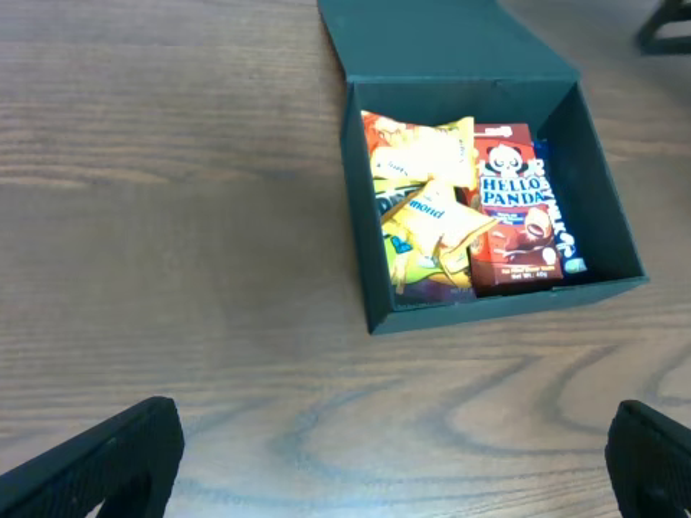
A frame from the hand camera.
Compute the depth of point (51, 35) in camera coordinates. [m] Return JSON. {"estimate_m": 0.43}
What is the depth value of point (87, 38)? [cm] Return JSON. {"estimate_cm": 44}
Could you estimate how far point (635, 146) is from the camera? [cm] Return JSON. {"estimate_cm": 46}
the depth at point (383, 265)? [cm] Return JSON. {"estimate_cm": 31}
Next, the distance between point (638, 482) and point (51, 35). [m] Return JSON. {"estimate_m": 0.53}
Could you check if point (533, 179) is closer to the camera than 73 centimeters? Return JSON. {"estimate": true}
